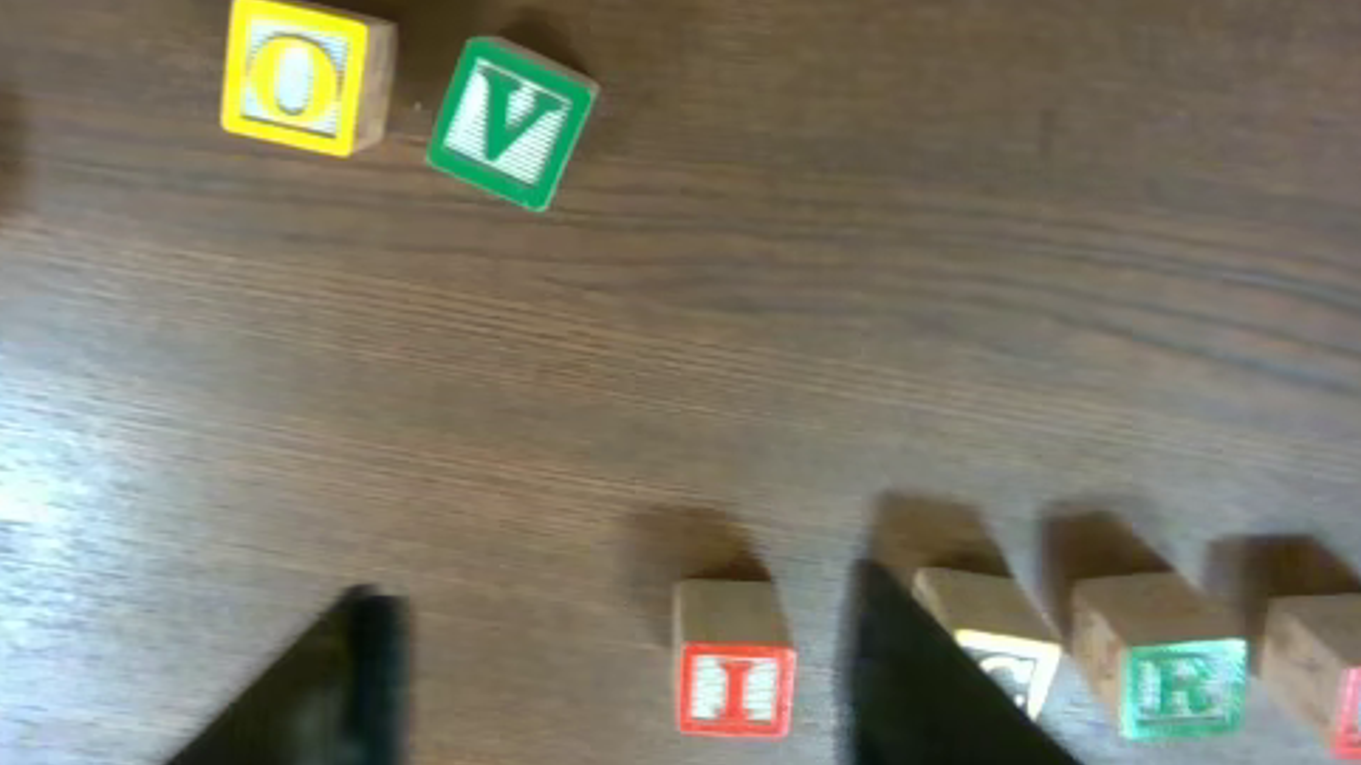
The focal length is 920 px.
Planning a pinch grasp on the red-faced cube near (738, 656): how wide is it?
The red-faced cube near (738, 656): about 3.1 centimetres.
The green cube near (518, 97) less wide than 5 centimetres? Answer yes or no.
yes
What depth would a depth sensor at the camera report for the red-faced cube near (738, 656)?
24.0 centimetres.
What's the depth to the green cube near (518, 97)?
About 20.2 centimetres.
